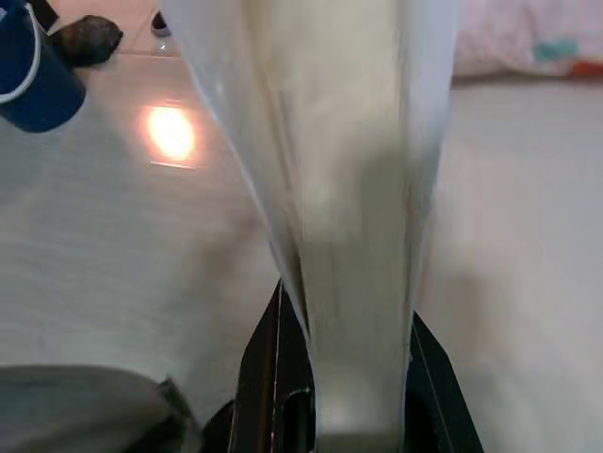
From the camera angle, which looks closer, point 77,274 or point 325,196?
point 325,196

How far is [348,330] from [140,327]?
85.5 centimetres

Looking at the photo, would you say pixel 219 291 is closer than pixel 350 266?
No

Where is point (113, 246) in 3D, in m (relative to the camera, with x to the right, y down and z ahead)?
(-0.436, 0.059, 0.886)

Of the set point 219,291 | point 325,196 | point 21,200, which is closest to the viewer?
point 325,196

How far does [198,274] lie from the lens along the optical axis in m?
0.84

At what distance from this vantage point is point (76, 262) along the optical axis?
883 millimetres

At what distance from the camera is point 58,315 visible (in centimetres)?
84.6

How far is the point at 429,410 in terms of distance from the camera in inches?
2.52

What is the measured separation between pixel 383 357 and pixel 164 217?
901 mm

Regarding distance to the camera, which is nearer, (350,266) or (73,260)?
(350,266)

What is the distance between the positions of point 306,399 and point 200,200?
0.88m

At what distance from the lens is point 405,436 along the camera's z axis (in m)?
0.07

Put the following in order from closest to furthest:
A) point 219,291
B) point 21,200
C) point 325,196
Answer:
point 325,196 < point 219,291 < point 21,200

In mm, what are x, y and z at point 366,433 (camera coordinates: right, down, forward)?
(11, 37, 66)

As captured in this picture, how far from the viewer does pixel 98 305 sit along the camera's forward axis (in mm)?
843

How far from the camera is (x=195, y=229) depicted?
877mm

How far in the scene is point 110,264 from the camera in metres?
0.87

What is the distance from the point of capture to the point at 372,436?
66mm

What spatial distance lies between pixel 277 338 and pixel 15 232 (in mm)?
1106

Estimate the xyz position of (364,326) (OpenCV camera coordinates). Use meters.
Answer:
(0.010, 0.017, 0.062)

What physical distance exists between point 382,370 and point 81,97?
123.0 centimetres
